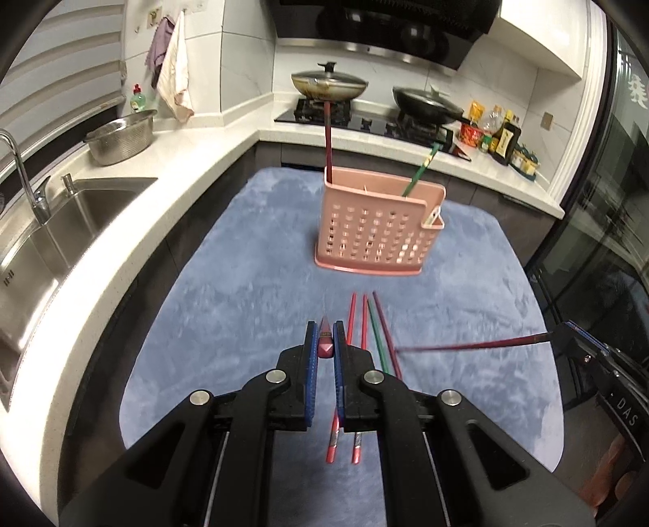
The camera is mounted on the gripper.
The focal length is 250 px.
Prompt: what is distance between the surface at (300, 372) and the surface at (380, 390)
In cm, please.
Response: About 2.9 cm, straight-line.

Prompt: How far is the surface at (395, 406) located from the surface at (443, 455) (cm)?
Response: About 2.1 cm, straight-line.

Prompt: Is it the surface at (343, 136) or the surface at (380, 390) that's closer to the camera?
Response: It's the surface at (380, 390).

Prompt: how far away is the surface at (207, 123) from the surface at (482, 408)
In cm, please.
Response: It comes to 103.6 cm.

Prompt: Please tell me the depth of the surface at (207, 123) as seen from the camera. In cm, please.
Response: Close to 70.3 cm.

